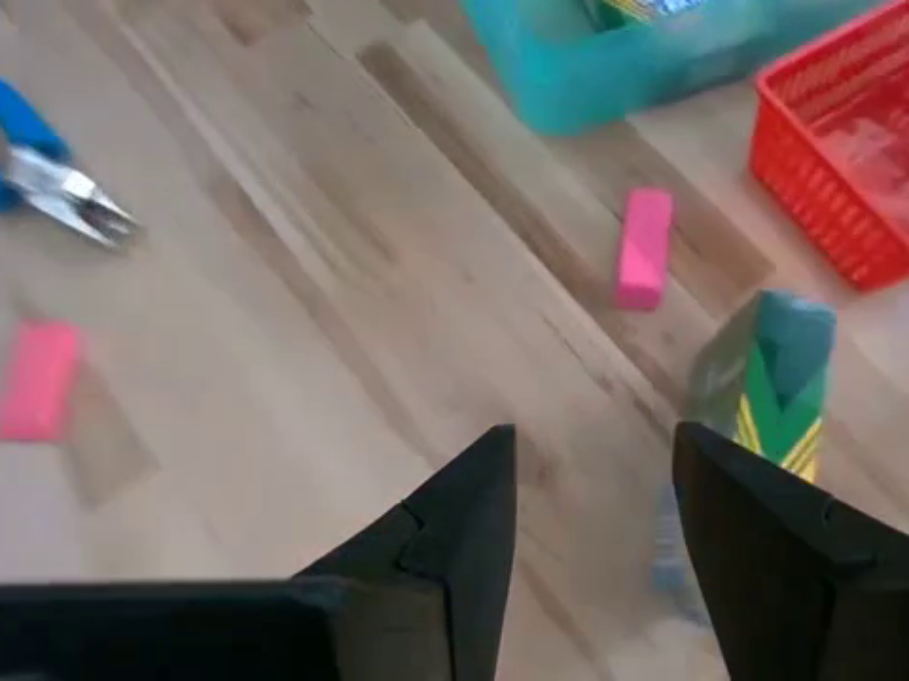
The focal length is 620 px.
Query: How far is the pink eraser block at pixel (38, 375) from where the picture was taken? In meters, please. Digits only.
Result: 0.26
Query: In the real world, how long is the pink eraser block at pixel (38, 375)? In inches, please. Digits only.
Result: 2
